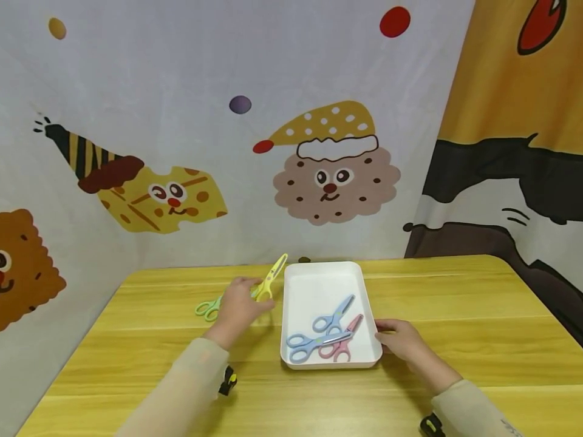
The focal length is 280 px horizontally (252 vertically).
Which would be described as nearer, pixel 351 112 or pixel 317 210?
pixel 351 112

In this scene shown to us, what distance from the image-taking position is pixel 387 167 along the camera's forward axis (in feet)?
1.890

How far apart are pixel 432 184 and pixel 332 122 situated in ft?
0.885

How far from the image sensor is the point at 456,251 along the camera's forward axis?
757 mm

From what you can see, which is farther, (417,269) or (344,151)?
(417,269)

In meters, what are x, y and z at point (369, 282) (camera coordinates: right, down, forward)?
(0.194, 0.175, 0.697)

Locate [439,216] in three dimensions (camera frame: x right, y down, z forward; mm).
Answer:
(359, -5, 677)

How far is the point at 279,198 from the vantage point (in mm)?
624

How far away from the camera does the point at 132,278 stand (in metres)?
0.756

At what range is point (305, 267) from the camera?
2.374 feet

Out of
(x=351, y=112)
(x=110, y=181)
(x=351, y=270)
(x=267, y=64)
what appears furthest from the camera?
(x=351, y=270)

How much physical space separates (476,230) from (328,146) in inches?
18.75

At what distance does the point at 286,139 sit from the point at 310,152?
54mm

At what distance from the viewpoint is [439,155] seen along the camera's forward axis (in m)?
0.565

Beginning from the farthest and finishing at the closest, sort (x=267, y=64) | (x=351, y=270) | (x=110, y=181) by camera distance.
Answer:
(x=351, y=270), (x=110, y=181), (x=267, y=64)

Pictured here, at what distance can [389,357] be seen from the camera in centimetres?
55.0

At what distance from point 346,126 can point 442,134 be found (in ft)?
0.621

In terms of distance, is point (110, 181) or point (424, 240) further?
point (424, 240)

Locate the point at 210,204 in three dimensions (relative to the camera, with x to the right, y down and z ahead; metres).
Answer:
(-0.180, -0.034, 0.634)

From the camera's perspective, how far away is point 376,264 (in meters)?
0.755

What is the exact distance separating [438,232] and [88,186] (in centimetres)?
81.3

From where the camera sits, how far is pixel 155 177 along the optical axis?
0.593 m

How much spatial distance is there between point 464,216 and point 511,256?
0.184 meters
